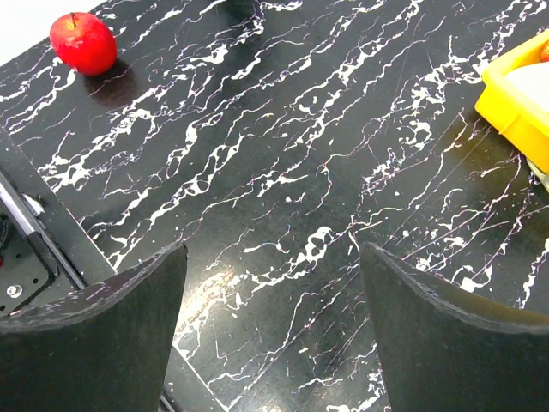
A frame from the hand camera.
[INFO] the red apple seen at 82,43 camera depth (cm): 44
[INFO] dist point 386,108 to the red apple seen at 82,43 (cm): 41
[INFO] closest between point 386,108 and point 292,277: point 292,277
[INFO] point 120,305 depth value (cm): 9
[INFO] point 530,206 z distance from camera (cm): 37
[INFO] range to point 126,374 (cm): 9
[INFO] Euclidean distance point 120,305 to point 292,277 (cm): 28
